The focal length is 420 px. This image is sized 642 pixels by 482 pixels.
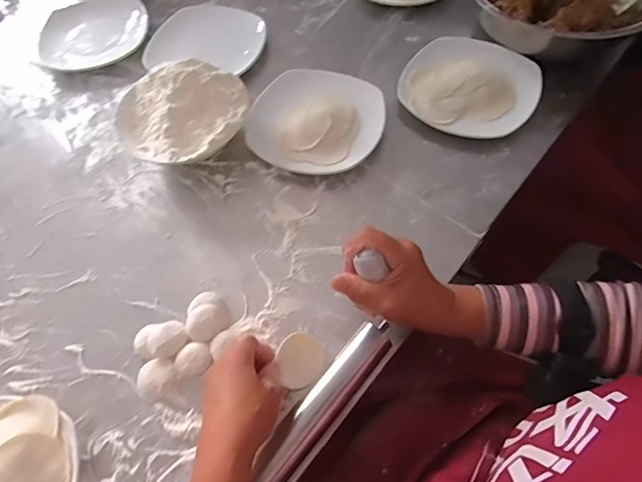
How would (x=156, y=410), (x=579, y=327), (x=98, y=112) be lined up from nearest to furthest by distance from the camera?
(x=579, y=327) < (x=156, y=410) < (x=98, y=112)

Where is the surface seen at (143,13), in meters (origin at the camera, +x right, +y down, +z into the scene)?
(-0.297, -0.380, 0.703)

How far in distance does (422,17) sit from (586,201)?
397 millimetres

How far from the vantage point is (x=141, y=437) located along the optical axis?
0.41 m

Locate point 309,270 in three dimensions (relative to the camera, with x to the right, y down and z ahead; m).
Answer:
(-0.013, 0.034, 0.490)

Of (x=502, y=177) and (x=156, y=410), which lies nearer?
(x=156, y=410)

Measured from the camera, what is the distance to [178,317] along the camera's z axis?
470 millimetres

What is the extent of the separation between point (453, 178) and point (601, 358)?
263 mm

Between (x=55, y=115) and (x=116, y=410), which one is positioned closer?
(x=116, y=410)

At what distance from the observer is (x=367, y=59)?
66.2 centimetres

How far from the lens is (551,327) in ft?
1.22

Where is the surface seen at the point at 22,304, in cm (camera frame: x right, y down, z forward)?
(-34.9, 7.4, 49.1)

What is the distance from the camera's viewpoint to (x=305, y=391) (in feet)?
1.38

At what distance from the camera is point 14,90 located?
67.0 cm

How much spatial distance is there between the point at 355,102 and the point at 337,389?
380 mm

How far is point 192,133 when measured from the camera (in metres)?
0.53

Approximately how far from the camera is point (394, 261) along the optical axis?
36.7cm

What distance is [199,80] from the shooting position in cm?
53.9

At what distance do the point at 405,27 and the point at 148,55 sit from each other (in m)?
0.41

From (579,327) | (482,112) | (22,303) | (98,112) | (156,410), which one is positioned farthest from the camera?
(98,112)

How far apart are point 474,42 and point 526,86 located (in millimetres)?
123

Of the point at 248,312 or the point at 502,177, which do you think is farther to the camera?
the point at 502,177

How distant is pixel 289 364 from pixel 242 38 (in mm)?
506
